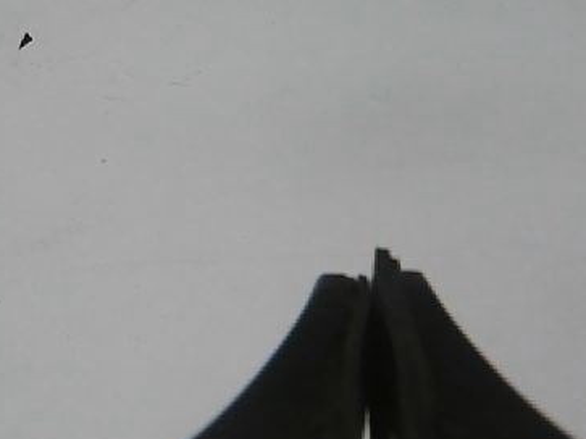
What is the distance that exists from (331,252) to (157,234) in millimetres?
75

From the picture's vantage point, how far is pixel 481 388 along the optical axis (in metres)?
0.08

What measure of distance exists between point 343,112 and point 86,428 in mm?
177

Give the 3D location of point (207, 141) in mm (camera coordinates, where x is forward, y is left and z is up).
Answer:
(373, 40, 37)

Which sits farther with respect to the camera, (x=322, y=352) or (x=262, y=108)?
(x=262, y=108)

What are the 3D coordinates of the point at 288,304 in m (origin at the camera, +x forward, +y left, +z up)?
(0.336, 0.002, -0.035)

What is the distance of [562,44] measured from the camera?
405 millimetres

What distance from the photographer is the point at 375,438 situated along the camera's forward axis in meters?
0.10

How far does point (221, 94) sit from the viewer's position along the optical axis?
0.39m

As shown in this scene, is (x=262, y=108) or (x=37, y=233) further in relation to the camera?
(x=262, y=108)

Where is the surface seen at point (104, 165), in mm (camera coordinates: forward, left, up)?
(366, 84, 25)

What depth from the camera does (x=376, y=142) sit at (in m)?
0.37

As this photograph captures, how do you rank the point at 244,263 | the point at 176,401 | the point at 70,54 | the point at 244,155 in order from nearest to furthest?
the point at 176,401 → the point at 244,263 → the point at 244,155 → the point at 70,54

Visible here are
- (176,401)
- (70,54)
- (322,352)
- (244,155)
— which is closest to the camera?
(322,352)

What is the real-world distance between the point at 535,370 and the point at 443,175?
97 millimetres

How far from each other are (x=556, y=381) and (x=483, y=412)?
0.861 feet

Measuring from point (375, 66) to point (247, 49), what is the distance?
0.214ft

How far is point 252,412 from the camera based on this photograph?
8.2 cm

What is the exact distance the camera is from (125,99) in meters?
0.38

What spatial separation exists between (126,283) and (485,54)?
21.1 cm

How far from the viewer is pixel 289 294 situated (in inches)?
13.32

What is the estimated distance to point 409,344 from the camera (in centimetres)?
9.5

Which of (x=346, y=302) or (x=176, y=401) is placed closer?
(x=346, y=302)
